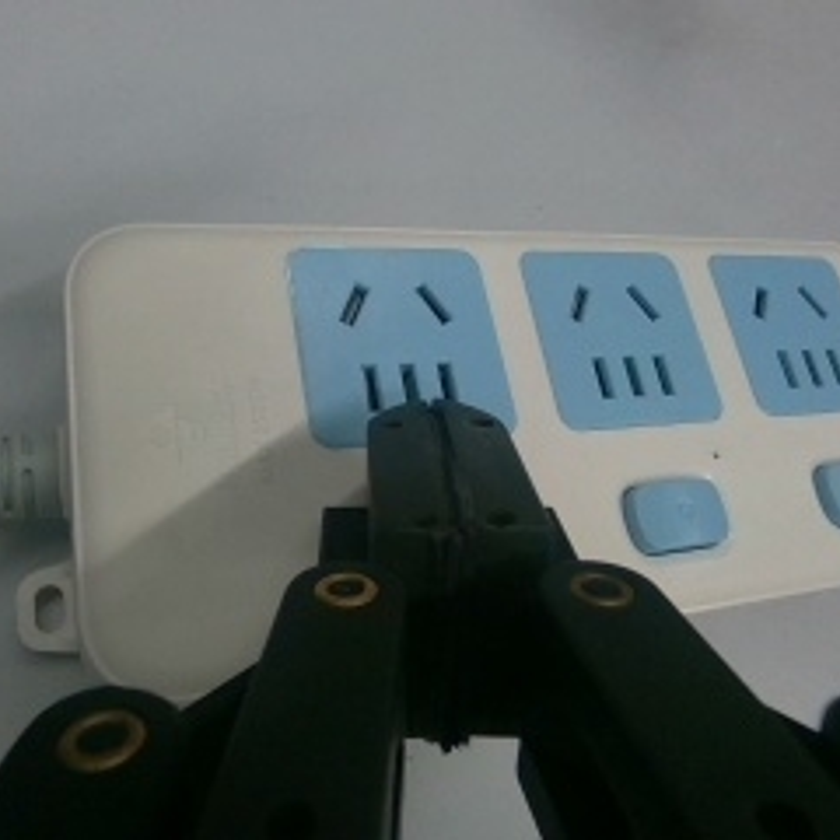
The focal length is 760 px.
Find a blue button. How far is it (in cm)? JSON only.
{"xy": [673, 505], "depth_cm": 12.4}
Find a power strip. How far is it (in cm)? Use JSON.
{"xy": [691, 369], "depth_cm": 13.7}
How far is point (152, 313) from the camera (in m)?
0.112
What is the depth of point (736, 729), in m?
0.055
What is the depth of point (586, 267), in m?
0.138
